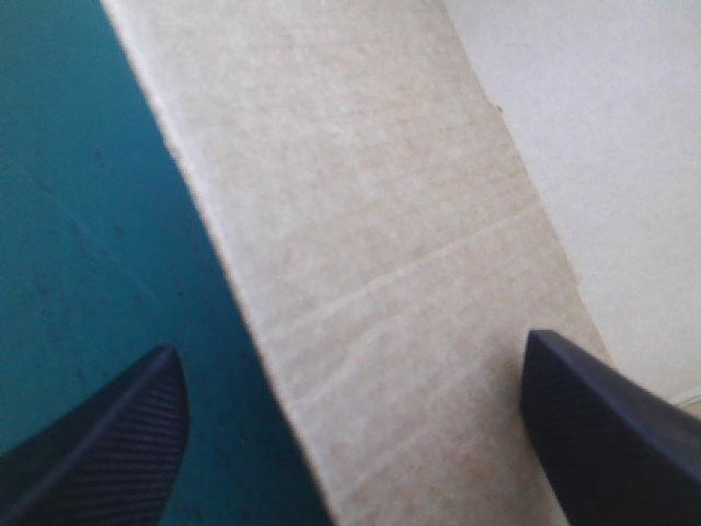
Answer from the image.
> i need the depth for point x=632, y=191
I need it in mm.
196 mm
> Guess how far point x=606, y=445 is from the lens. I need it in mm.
86 mm
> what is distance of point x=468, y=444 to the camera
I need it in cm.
10.7 cm
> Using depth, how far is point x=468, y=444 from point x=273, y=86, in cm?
7.9 cm
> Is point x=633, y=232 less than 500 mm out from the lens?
Yes
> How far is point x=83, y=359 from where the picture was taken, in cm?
20.5 cm
